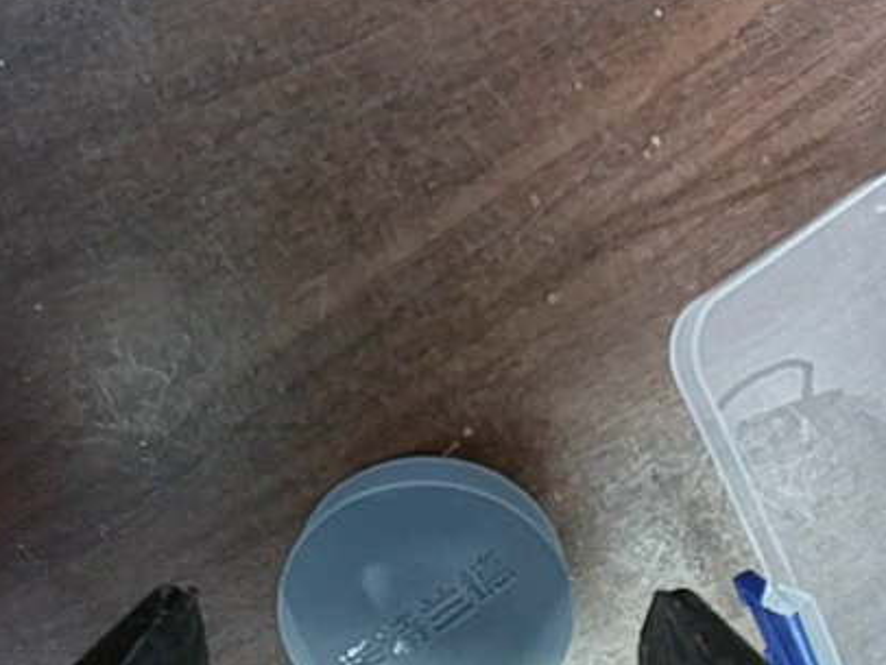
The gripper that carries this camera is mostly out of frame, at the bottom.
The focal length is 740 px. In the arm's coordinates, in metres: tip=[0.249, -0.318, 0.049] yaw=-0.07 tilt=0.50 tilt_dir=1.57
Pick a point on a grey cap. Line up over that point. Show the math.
Grey cap: pixel (428, 611)
Spot straight below the gripper: (429, 583)
Gap right in the picture ≈ -0.001 m
Gap up in the picture ≈ -0.005 m
Picture right, in the arm's axes = (cos(yaw), sin(yaw)) = (cos(-0.07), sin(-0.07)) = (0.998, -0.070)
Picture up, in the arm's axes = (-sin(yaw), cos(yaw)) = (0.070, 0.998)
Move = gap right * picture right + gap up * picture up = -0.001 * (0.998, -0.070) + (-0.005) * (0.070, 0.998) = (-0.001, -0.005) m
Goal = tip + move = (0.249, -0.318) + (-0.001, -0.005) = (0.248, -0.323) m
Length of the move = sqrt((-0.001)^2 + (-0.005)^2) = 0.005 m
Lined up to begin with (within 0.02 m)? 0.005 < 0.02, so yes
